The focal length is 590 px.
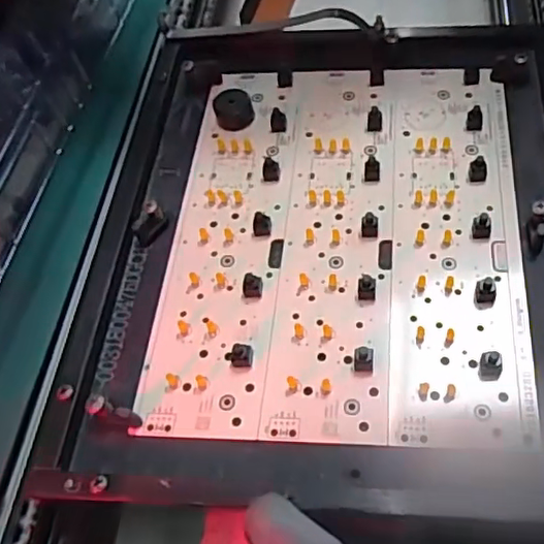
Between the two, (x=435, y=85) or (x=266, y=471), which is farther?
(x=435, y=85)

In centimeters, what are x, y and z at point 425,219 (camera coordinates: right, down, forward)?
(7.6, -2.6, 28.8)

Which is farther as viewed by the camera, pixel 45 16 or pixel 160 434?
pixel 45 16

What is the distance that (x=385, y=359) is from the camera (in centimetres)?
25.3

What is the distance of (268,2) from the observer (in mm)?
542

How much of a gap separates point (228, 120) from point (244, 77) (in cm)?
4.0

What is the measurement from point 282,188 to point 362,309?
8.2 centimetres

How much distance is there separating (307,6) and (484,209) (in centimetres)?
34.7

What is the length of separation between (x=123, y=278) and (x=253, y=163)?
3.57 inches

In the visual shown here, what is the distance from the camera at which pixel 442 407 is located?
23.8 cm

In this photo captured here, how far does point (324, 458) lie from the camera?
0.780ft

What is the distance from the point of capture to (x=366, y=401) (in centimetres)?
24.6

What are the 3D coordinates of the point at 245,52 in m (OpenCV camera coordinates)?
(-0.015, -0.132, 0.360)

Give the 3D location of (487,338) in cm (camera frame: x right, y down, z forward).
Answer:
(9.4, 2.9, 24.9)

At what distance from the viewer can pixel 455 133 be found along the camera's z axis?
0.311 m

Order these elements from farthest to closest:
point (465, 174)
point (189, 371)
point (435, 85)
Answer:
point (435, 85)
point (465, 174)
point (189, 371)

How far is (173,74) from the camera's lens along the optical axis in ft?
1.168

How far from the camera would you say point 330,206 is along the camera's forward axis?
0.301 m

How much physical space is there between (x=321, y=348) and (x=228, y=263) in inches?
2.60

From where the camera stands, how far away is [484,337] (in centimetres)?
25.0

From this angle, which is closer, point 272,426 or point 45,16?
point 272,426

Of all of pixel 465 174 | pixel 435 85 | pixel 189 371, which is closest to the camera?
pixel 189 371

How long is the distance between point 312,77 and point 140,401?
206 mm
